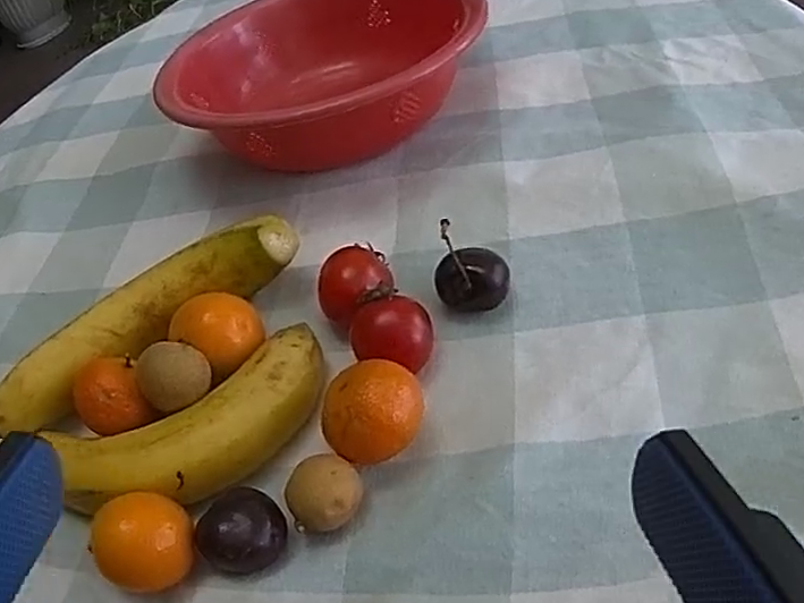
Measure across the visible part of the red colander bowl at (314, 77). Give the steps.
True span ≈ 16.3 cm
Opposite edges: (167, 115), (481, 33)
Span in the image = √((481 - 167)² + (115 - 33)²) = 325 px
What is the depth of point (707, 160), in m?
0.294
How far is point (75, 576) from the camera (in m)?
0.224
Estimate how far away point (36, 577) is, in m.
0.226
